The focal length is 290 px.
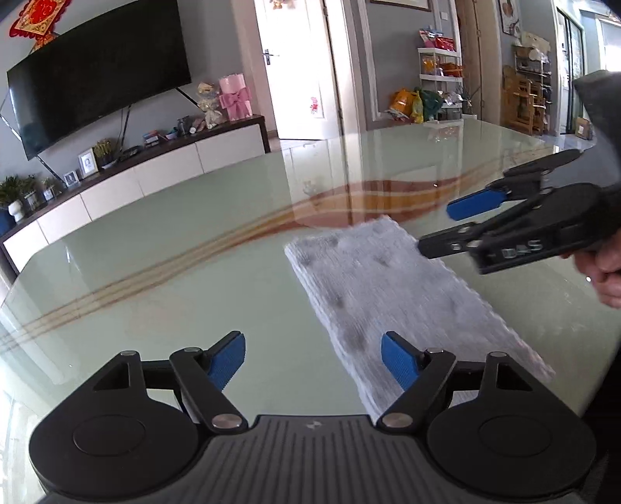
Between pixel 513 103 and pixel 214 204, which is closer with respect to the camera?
pixel 214 204

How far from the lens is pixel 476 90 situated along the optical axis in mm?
2492

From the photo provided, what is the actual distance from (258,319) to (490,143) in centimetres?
66.6

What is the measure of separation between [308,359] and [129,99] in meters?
1.88

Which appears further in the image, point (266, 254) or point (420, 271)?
point (266, 254)

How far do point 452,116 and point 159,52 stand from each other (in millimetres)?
2372

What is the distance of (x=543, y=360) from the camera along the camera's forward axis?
150mm

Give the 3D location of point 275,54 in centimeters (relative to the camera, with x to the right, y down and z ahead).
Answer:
(-33.7, -203.4, 216.4)

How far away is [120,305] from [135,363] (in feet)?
0.79

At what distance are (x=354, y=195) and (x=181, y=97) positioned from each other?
173.0 cm

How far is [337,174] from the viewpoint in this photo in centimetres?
44.8

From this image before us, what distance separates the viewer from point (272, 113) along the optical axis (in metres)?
2.62

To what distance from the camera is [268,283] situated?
0.26 meters

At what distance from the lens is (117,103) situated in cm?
123.7

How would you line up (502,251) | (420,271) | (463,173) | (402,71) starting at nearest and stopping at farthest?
(502,251) < (420,271) < (463,173) < (402,71)

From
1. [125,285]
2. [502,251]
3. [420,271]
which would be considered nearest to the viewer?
[502,251]

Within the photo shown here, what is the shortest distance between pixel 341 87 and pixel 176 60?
132.4 centimetres

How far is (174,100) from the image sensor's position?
4.823 feet

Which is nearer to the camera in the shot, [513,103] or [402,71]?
[402,71]

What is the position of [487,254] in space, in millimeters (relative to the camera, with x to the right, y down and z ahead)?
(99, -9, 142)

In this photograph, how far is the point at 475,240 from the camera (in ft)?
0.50

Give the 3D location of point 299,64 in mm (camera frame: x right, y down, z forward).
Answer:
(-109, -1838, 2116)

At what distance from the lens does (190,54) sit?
4.313 feet
